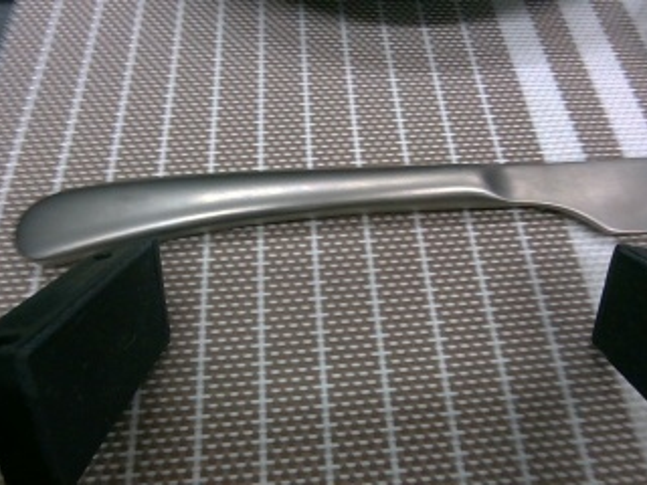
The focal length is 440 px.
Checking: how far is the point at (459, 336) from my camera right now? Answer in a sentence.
The distance from the camera to the point at (459, 336) is 9.6 centimeters.

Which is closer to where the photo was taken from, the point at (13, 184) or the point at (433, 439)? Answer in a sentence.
Between the point at (13, 184) and the point at (433, 439), the one closer to the camera is the point at (433, 439).

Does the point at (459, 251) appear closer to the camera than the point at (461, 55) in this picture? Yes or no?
Yes.

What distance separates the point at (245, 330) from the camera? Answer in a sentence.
In this image, the depth of the point at (245, 330) is roughly 9.7 centimeters.

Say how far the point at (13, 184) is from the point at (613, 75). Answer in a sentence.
A string stretched from the point at (13, 184) to the point at (613, 75) would measure 17.0 centimeters.

